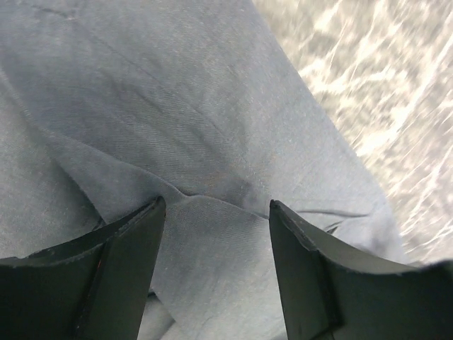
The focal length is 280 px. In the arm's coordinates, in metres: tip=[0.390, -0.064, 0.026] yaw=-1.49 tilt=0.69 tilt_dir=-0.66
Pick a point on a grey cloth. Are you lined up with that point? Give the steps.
Grey cloth: at (136, 100)
Going straight down, the gripper lands at: (203, 194)
Error right in the picture ≈ -0.033 m
Error up in the picture ≈ 0.055 m
Picture right, in the arm's axes = (cos(yaw), sin(yaw)) = (cos(-1.49), sin(-1.49)) = (0.081, -0.997)
Picture up, in the arm's axes = (-sin(yaw), cos(yaw)) = (0.997, 0.081)
Move = error right × picture right + error up × picture up = -0.033 × (0.081, -0.997) + 0.055 × (0.997, 0.081) = (0.052, 0.037) m
New position = tip + move = (0.390, -0.064) + (0.052, 0.037) = (0.442, -0.027) m
Length of the move = √(0.052² + 0.037²) = 0.064 m
Lined up (within 0.02 m)? 0.064 ≥ 0.02, so no
